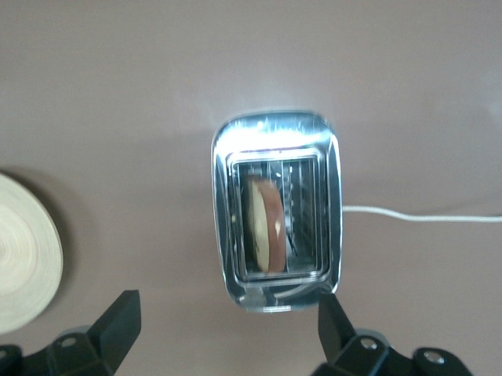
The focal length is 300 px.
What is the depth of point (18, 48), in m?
0.505
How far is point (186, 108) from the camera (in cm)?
52.3
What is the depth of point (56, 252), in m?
0.534
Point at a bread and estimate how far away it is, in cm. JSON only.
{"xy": [265, 213], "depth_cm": 31.8}
